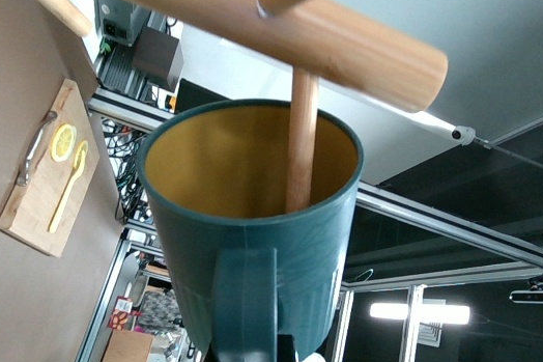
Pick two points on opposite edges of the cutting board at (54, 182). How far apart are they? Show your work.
Real span ≈ 24.3 cm
Edges: (26, 243), (86, 115)
Span in pixels = √((86 − 26)² + (243 − 115)²) = 141 px
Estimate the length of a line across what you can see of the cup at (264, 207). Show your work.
Real span ≈ 11.1 cm
Edges: (232, 102), (309, 354)
Span in pixels = √((309 − 232)² + (354 − 102)²) = 264 px
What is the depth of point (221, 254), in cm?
11.9
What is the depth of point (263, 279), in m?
0.114
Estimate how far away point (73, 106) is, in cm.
62.9
